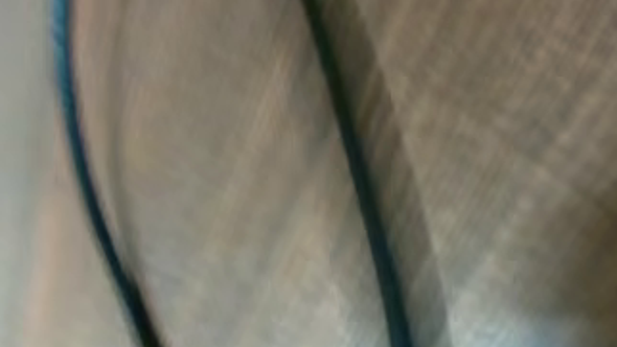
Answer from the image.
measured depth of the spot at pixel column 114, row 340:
21.2 centimetres
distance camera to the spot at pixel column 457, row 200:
11.3 centimetres
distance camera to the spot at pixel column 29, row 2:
21.9 centimetres
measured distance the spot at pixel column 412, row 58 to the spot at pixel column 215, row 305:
8.9 centimetres
